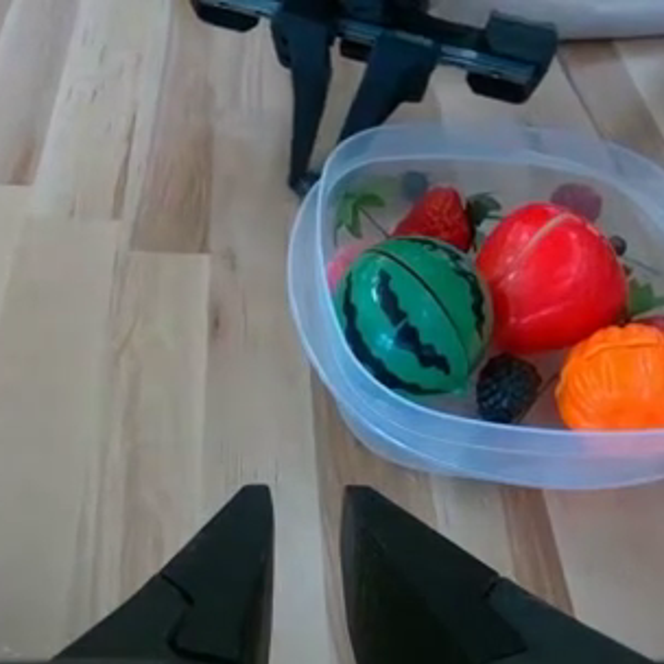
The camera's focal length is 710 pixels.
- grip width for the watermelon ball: 5 centimeters
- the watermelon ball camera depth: 24 centimeters
